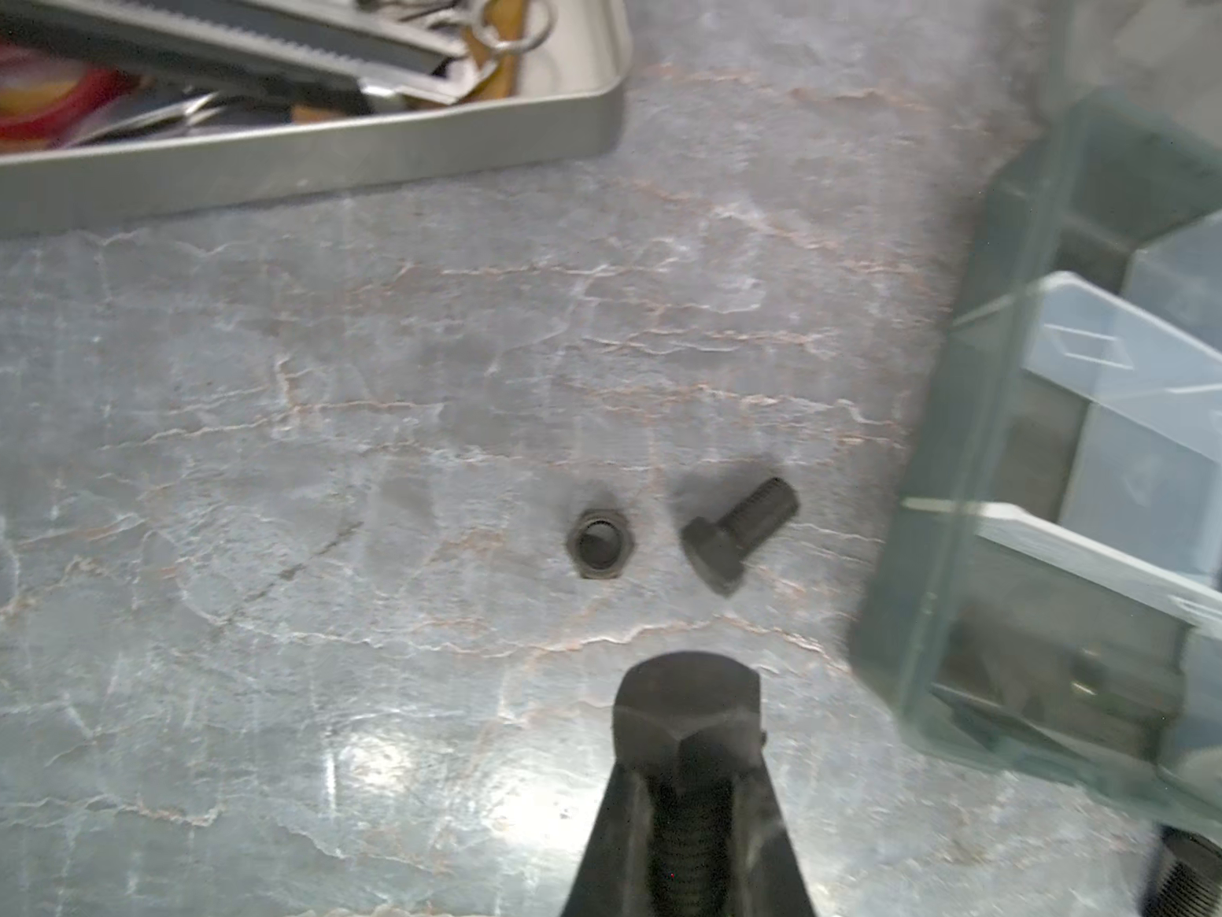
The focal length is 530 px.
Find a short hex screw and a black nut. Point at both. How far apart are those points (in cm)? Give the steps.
Short hex screw: at (717, 545), depth ≈ 16.4 cm
Black nut: at (602, 545), depth ≈ 17.4 cm
Difference in the image plane ≈ 3.7 cm
Depth difference = 17.4 − 16.4 = 1.0 cm
Total distance = √(difference in the image plane² + depth difference²) = √(3.7² + 1.0²) = 3.8 cm
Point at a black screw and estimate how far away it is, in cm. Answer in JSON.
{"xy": [1200, 874], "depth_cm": 20.4}
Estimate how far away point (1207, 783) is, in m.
0.197
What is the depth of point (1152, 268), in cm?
20.4
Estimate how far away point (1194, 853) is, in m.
0.206
